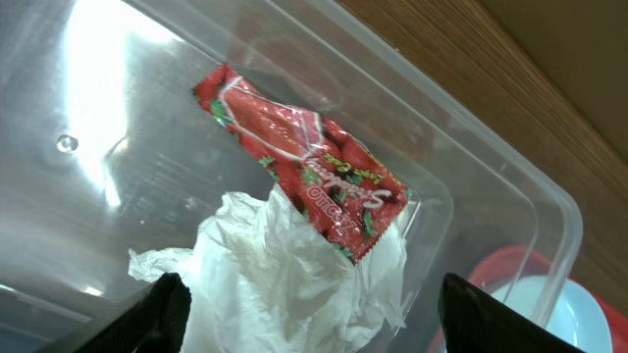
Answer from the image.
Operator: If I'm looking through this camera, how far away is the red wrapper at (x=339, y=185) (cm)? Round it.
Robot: About 19 centimetres.
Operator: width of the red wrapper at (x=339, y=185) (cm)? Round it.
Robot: Close to 5 centimetres.
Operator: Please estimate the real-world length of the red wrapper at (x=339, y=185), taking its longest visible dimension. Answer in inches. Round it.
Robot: Around 5 inches, longest side.
